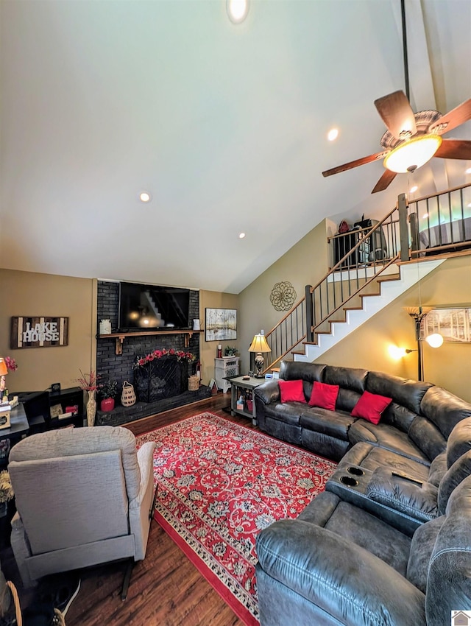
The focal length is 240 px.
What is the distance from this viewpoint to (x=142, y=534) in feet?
5.36

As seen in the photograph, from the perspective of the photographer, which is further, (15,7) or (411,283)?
(411,283)

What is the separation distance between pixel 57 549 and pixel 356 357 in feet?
13.6

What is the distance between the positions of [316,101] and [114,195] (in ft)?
8.47

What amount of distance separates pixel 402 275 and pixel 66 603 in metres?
4.52

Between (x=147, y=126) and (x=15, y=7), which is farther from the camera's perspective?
(x=147, y=126)

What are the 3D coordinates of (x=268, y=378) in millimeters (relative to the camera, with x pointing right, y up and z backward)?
(593, -1179, -4367)

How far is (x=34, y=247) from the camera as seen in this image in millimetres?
3174

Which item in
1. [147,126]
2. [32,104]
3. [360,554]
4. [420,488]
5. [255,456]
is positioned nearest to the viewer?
[360,554]

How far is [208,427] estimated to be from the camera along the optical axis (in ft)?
12.3

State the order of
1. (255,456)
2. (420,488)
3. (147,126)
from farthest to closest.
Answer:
1. (255,456)
2. (147,126)
3. (420,488)

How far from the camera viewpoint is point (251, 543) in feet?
6.04

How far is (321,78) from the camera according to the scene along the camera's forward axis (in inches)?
99.4

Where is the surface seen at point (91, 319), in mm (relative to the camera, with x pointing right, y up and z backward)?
(-2418, -105, -4055)

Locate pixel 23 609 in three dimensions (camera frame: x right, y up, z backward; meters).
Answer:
(-1.15, -1.60, -1.30)

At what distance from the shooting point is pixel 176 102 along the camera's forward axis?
92.6 inches

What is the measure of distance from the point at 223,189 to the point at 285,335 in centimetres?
340

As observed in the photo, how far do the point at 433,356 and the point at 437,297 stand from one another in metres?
0.81

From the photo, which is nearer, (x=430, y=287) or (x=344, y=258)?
(x=430, y=287)

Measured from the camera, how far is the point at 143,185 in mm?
2979

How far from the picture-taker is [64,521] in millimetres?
1427

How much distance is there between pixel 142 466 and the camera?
1.89m

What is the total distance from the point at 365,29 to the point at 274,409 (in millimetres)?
4253
